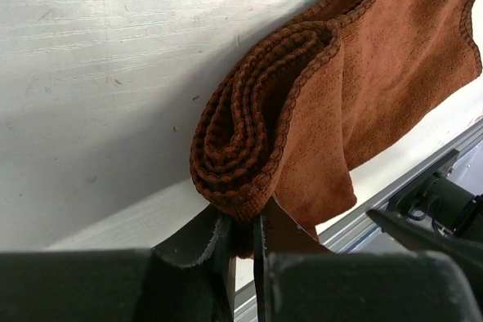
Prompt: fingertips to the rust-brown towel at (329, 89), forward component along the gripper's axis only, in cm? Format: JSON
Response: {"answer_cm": 2.4}

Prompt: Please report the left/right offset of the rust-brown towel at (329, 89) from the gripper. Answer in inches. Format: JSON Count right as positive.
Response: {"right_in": 1.4}

